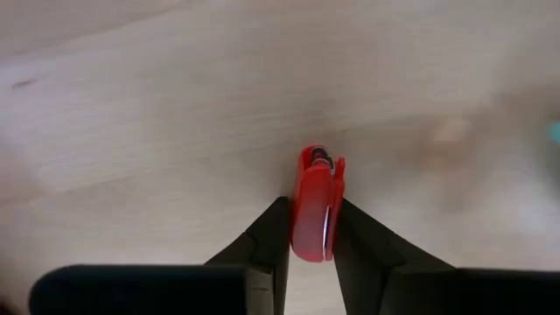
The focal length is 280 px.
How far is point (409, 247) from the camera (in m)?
0.067
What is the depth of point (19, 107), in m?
0.094
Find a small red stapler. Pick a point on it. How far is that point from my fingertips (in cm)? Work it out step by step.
Where the fingertips would meet: pixel (308, 210), depth ≈ 11.0 cm
Small red stapler: pixel (315, 206), depth ≈ 9.5 cm
Forward = object depth - fingertip depth = 9.5 - 11.0 = -1.5 cm
Right of the fingertips ≈ 0.1 cm
Down from the fingertips ≈ -0.4 cm
Distance = √(forward² + right² + down²) = √((-1.5)² + 0.1² + (-0.4)²) = 1.6 cm
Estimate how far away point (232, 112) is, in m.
0.096
